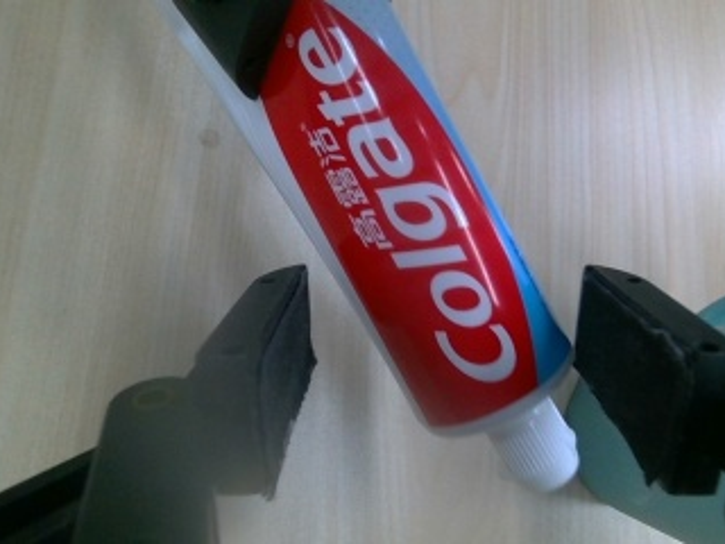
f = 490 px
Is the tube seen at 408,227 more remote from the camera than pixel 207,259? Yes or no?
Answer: No
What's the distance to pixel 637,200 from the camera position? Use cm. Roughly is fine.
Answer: 23
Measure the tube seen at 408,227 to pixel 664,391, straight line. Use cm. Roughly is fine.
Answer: 5
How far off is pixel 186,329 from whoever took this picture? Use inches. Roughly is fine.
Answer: 6
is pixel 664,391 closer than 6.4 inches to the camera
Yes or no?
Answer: Yes
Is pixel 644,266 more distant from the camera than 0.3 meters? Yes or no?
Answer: No
